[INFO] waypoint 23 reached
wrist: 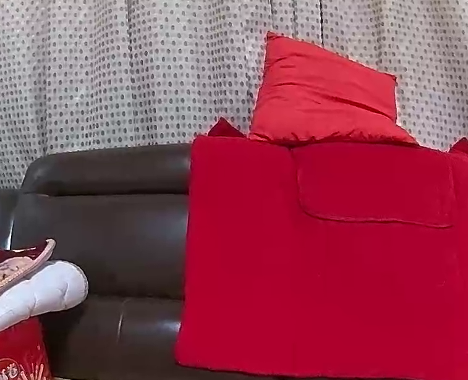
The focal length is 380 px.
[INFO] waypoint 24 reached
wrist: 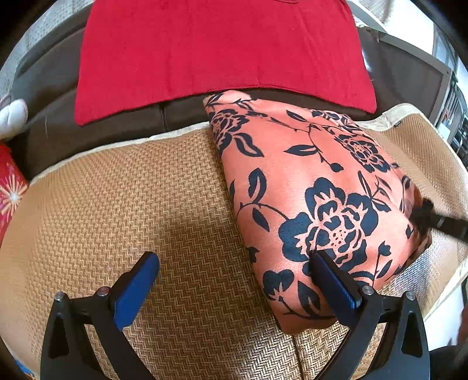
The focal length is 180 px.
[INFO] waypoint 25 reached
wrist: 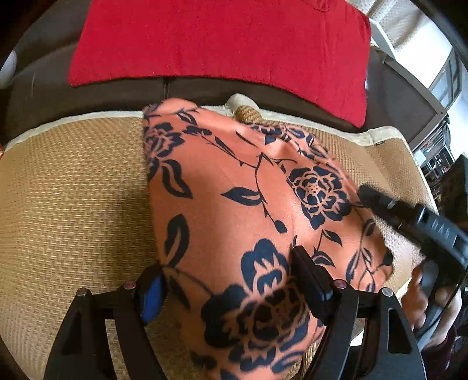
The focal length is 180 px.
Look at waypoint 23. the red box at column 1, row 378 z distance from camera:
48.5 cm
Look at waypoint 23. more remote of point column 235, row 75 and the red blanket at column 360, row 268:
point column 235, row 75
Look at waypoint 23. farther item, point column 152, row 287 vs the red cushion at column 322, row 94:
the red cushion at column 322, row 94
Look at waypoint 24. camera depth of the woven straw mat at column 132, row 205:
20.3 cm
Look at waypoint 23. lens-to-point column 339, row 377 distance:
66.8 cm
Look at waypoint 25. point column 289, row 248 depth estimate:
11.3 cm
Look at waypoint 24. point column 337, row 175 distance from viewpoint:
13.9 cm
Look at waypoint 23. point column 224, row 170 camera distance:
85.7 cm
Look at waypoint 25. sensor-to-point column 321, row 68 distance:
33.4 cm
